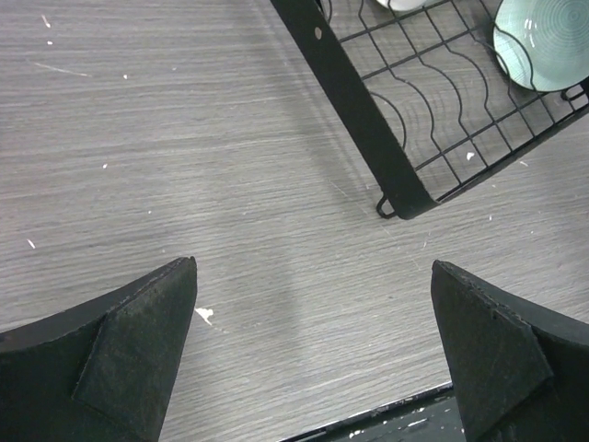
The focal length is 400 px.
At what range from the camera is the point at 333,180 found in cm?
33.4

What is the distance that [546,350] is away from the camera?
7.2cm

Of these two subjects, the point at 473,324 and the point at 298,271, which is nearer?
the point at 473,324

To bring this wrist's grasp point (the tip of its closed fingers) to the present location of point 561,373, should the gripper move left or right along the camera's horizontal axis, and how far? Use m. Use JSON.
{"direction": "right", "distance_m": 0.040}

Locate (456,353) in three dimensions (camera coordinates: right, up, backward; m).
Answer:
(0.050, -0.041, -0.119)

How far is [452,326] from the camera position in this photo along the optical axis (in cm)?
12.3

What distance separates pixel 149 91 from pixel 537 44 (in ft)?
1.219

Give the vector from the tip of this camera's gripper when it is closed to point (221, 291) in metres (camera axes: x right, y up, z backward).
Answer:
(-0.060, -0.033, -0.145)

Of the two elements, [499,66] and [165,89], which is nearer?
[165,89]

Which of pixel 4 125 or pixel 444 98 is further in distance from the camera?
pixel 444 98

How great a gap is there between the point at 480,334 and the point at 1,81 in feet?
1.116

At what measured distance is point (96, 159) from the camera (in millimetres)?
293

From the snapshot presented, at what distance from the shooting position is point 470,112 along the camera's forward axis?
38.3 centimetres

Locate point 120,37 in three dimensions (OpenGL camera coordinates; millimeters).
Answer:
(-135, 143, -316)

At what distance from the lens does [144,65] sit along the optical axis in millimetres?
316

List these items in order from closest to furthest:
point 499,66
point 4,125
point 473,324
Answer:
point 473,324, point 4,125, point 499,66

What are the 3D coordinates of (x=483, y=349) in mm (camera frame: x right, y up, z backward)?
(49, -33, -99)

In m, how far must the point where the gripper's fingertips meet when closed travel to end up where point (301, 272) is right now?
0.163

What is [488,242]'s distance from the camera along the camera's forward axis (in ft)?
1.175

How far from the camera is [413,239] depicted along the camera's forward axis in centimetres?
34.0

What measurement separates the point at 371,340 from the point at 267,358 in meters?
0.084

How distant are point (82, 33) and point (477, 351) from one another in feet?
1.124

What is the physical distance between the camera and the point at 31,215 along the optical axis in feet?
0.904

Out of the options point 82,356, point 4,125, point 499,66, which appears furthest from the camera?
point 499,66

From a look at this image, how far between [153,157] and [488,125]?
293 mm

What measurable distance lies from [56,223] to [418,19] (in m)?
0.363

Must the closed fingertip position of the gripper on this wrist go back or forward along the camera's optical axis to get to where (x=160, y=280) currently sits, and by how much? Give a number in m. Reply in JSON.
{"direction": "back", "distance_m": 0.029}
